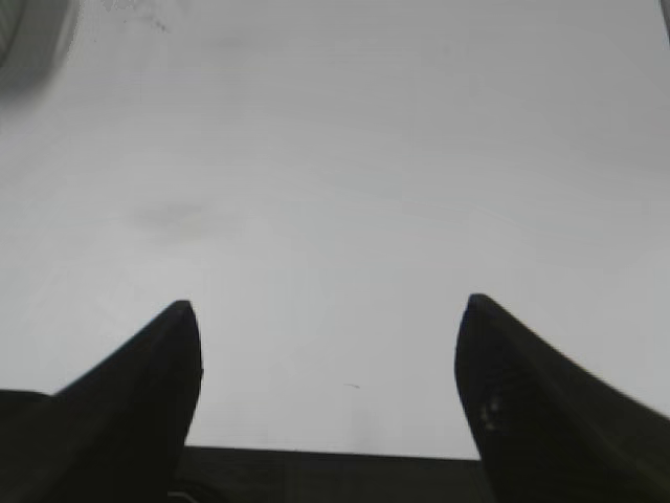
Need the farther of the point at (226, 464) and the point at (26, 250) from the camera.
the point at (26, 250)

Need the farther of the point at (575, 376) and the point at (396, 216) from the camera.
the point at (396, 216)

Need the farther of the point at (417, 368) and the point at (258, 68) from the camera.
the point at (258, 68)

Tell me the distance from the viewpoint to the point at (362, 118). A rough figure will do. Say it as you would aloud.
thirty-eight centimetres

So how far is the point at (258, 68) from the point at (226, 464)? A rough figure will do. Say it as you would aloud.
twenty-eight centimetres

